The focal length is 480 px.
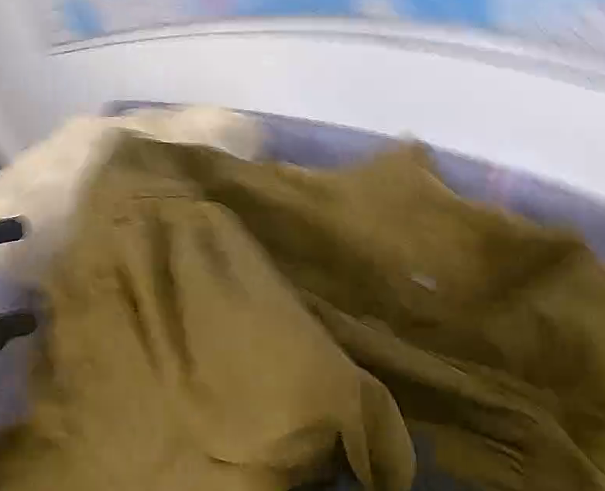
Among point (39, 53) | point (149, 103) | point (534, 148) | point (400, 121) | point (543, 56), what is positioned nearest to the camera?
point (543, 56)

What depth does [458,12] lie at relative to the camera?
30.1 cm

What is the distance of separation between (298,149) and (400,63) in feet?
0.459

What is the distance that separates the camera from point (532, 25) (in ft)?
0.889

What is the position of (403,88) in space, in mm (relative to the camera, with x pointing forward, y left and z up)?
(381, -79, 133)

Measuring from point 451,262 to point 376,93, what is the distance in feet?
0.618

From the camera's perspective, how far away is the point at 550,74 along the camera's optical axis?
286 mm

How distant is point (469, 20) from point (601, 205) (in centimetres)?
16.5

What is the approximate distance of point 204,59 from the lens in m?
0.512

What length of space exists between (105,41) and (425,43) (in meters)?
0.491

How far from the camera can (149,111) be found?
0.498 metres

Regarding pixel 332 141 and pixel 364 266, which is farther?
pixel 332 141

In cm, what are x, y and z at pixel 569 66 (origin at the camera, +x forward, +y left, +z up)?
(27.2, -17.1, 13.0)

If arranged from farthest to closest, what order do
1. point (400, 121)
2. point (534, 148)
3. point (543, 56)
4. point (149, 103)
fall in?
1. point (149, 103)
2. point (400, 121)
3. point (534, 148)
4. point (543, 56)

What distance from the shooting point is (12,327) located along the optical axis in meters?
0.259

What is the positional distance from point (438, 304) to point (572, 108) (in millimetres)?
175

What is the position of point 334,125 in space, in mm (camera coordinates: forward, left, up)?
(448, -27, 115)

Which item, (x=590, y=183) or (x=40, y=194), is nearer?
(x=590, y=183)

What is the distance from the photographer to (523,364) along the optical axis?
0.714 ft

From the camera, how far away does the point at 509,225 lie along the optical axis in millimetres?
279

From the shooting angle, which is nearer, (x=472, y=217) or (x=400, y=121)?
(x=472, y=217)

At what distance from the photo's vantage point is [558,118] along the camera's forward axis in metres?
0.304

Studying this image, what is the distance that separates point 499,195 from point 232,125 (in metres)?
0.248
